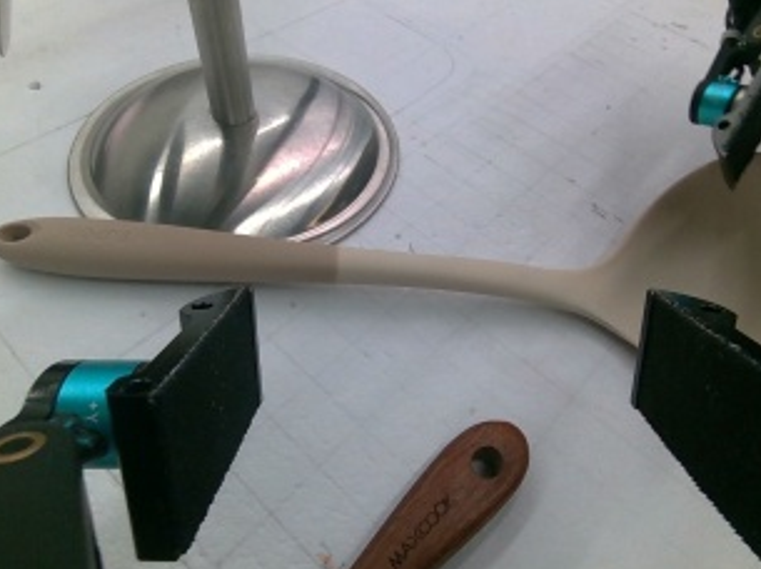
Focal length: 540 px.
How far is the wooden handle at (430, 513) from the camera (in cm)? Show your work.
Real size ≈ 2.1 cm
Edge pixels: (408, 494), (465, 543)
Apparent size = √((465 - 408)² + (543 - 494)²) = 75 px
Depth = focal length × real size / apparent size = 540 × 2.1 / 75 = 15.1 cm
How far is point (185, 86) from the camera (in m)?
0.27
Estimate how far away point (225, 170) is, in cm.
23.8
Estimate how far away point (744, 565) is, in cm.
16.5
